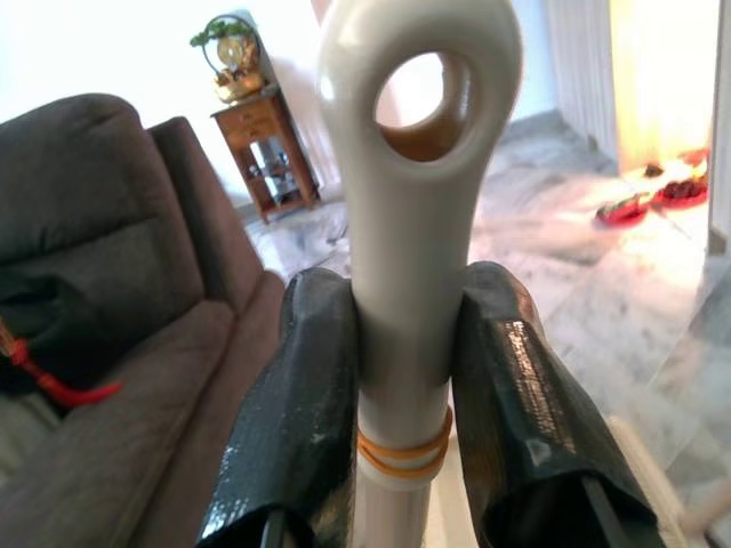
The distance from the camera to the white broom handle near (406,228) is 6.9cm.
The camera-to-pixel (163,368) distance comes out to 70.5cm.
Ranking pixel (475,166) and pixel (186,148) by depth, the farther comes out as pixel (186,148).
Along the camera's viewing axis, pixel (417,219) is 6.8cm out.
